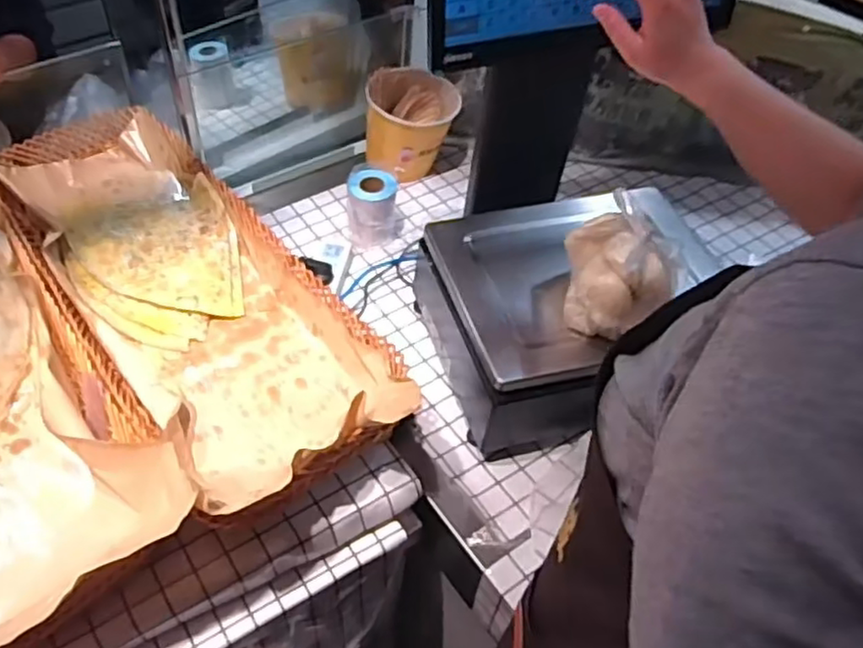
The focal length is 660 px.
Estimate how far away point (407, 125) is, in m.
1.155
